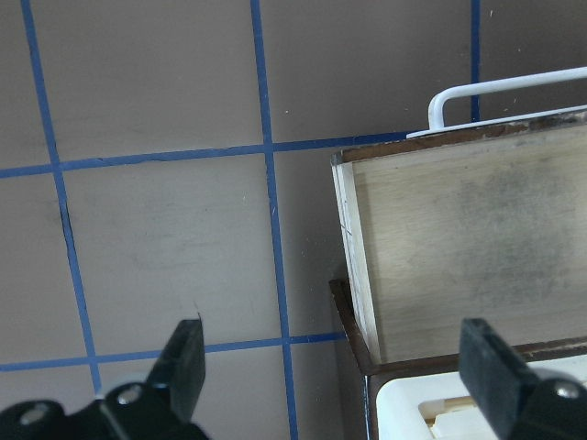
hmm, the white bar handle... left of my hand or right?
right
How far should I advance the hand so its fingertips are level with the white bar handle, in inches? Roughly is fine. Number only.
8
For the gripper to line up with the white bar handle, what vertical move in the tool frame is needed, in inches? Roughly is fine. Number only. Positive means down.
-4
